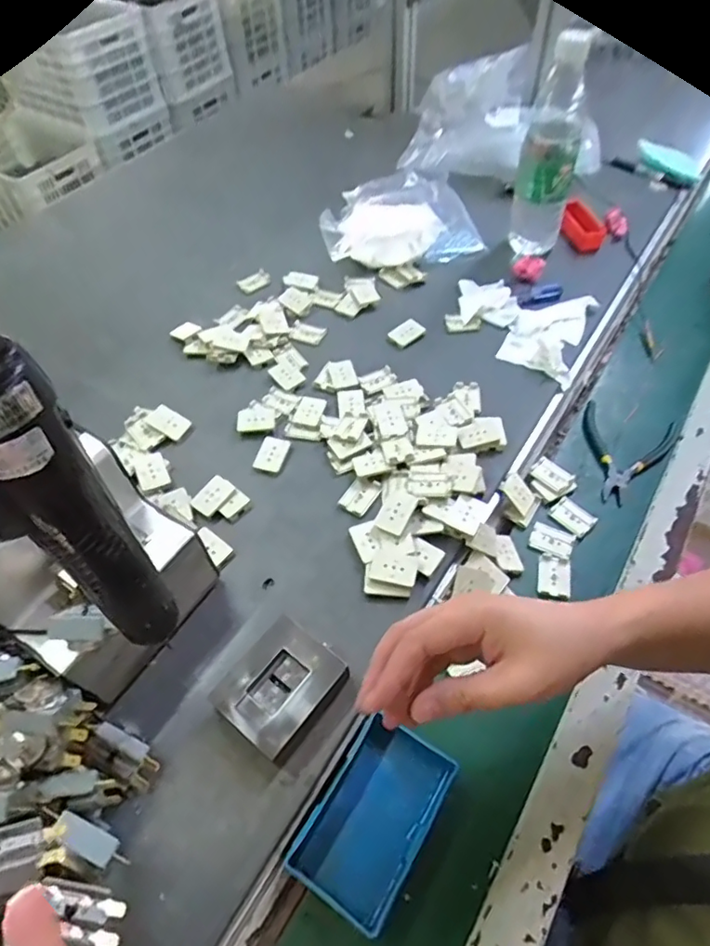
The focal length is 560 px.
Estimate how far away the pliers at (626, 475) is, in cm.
59.3
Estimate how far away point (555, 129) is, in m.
0.61
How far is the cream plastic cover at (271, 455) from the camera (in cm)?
55.0
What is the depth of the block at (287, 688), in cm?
40.9
